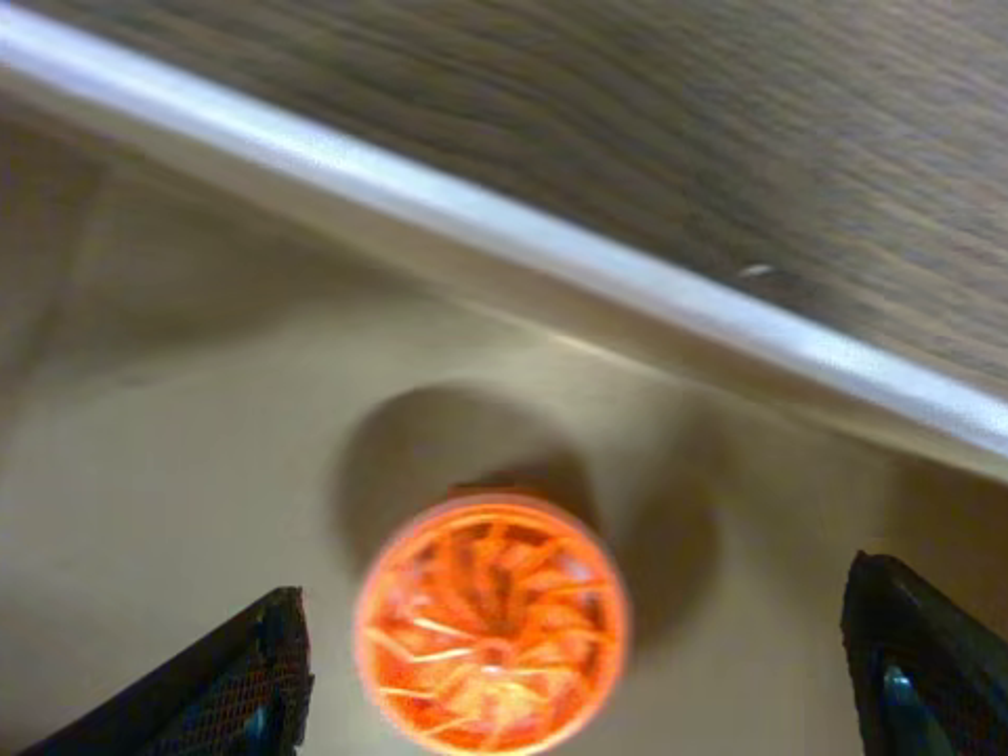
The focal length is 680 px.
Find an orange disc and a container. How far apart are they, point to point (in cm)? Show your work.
Orange disc: pixel (490, 622), depth ≈ 13.4 cm
Container: pixel (110, 463), depth ≈ 15.0 cm
Offset across the image ≈ 9.0 cm
Depth offset = 15.0 − 13.4 = 1.6 cm
Straight-line distance = √(offset across the image² + depth offset²) = √(9.0² + 1.6²) = 9.1 cm
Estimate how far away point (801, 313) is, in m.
0.16
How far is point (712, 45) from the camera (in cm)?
15.4
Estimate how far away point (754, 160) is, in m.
0.15
